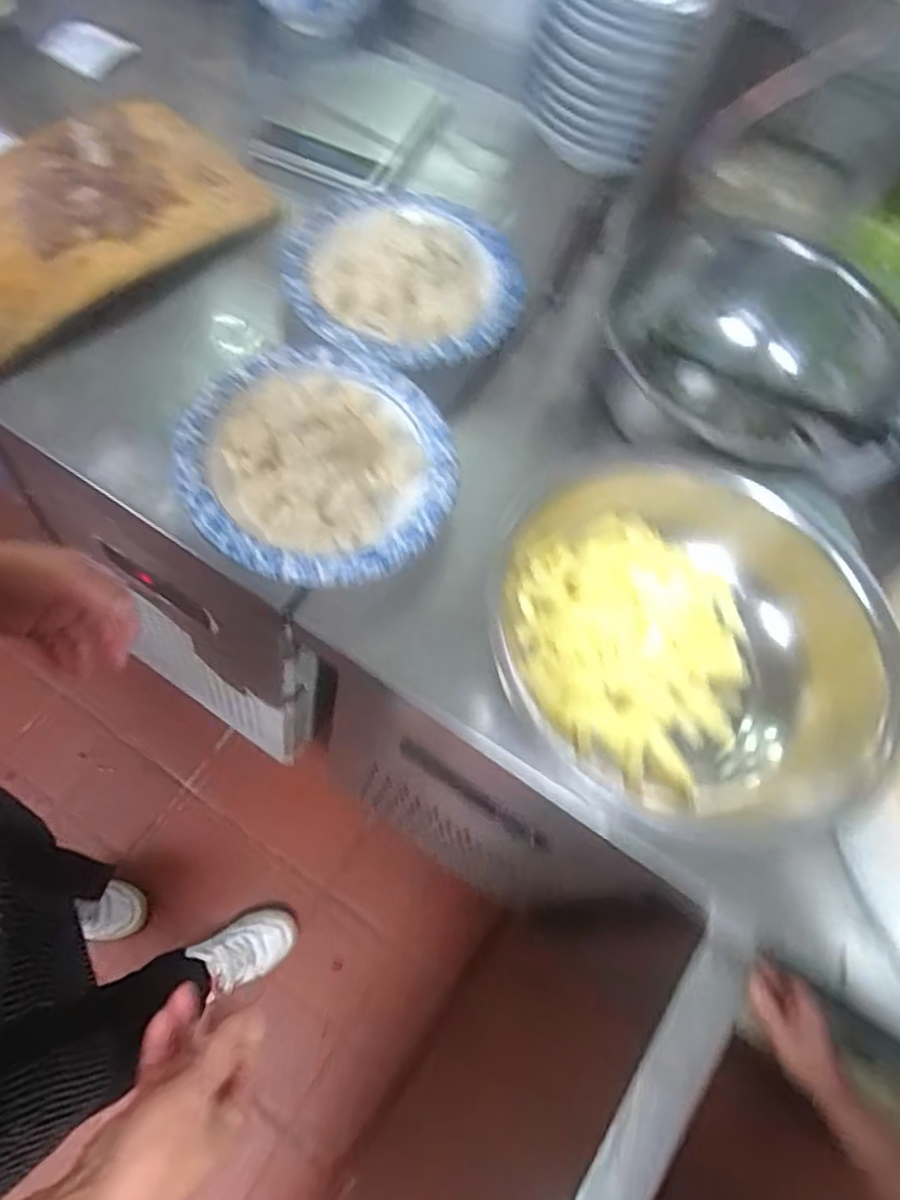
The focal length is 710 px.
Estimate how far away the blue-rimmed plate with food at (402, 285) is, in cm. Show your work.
Edge pixels: (281, 287), (524, 287)
Physical size ≈ 22.1 cm
Size in the image = 524 - 281 = 243 px
Depth = focal length · physical size / size in the image = 710 · 22.1 / 243 = 64.6 cm
